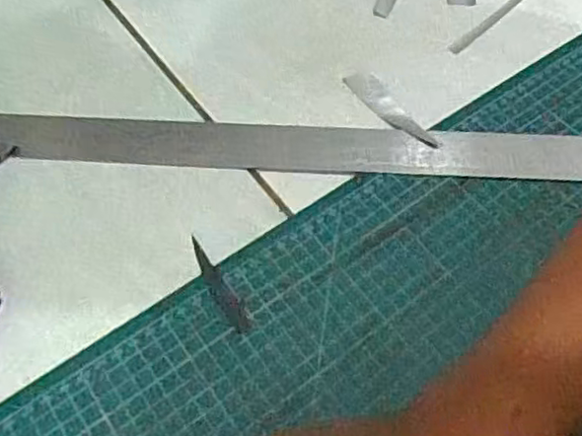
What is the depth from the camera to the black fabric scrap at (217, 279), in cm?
38.2
